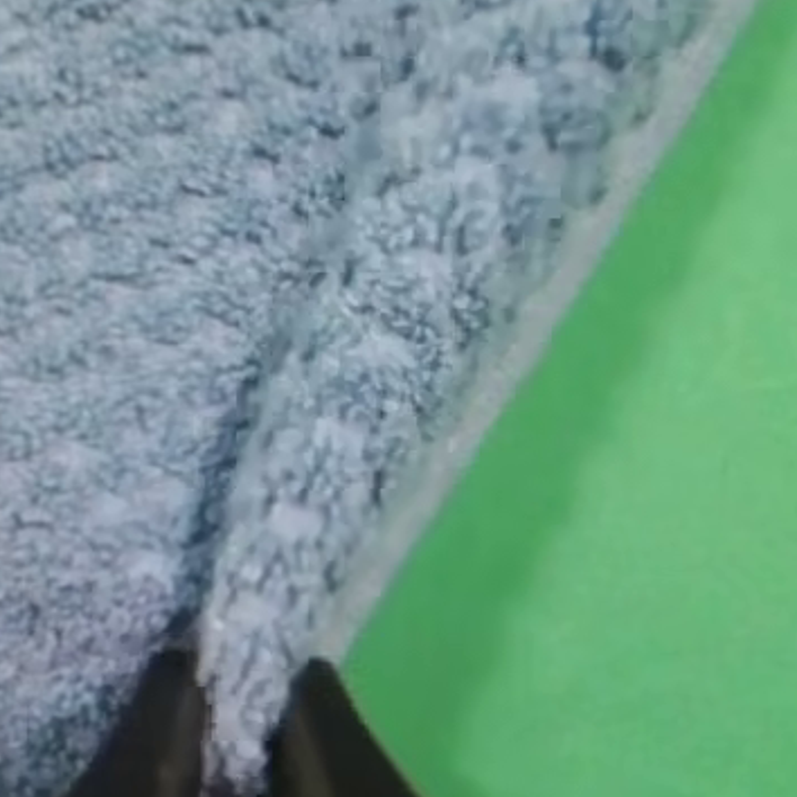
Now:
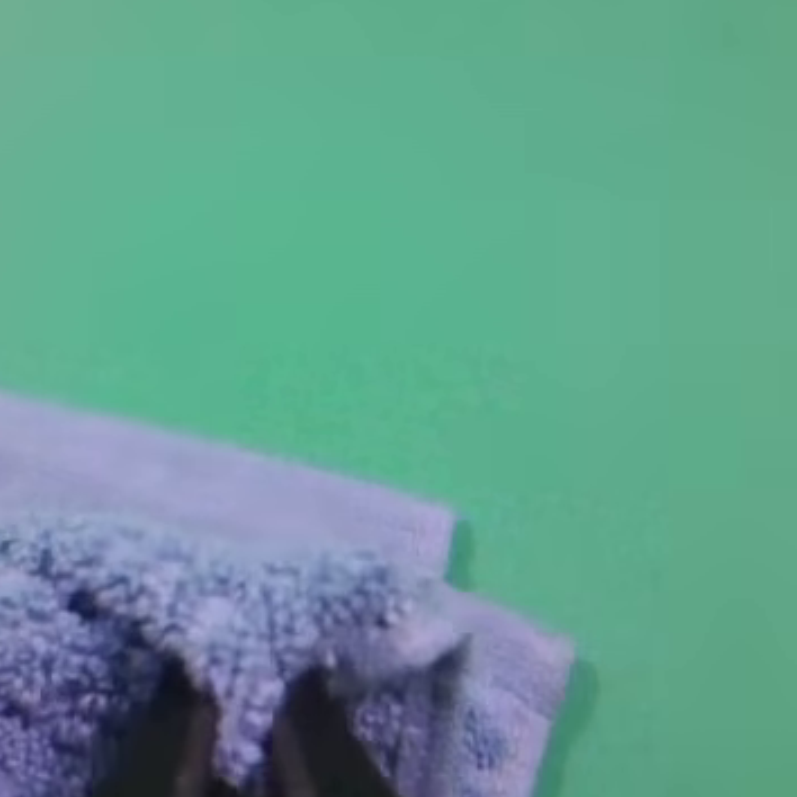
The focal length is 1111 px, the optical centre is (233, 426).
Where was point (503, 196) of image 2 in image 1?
out of view
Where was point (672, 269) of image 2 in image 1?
out of view
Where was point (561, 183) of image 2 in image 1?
out of view
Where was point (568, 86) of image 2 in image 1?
out of view
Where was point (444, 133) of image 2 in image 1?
out of view
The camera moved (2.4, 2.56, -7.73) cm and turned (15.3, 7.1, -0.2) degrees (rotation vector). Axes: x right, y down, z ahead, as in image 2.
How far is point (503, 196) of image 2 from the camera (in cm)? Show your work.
Match in image 1: out of view, so can't triangulate
Depth ≈ 21.6 cm
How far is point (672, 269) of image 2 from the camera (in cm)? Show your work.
Match in image 1: out of view, so can't triangulate
Depth ≈ 21.5 cm
